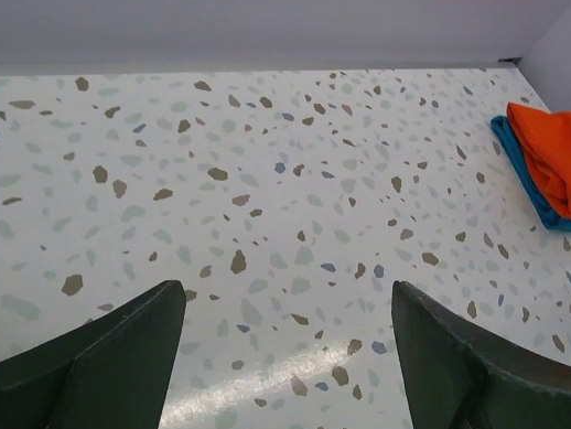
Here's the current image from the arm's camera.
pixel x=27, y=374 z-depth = 0.074 m.
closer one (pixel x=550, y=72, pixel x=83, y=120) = Pixel x=83, y=120.
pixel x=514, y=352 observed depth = 0.083 m.
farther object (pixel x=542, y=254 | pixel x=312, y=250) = Pixel x=542, y=254.
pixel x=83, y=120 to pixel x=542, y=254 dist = 0.562 m.
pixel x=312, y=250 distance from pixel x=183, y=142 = 0.179 m.
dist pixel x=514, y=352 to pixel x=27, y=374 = 0.090 m.
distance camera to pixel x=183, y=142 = 0.465 m.
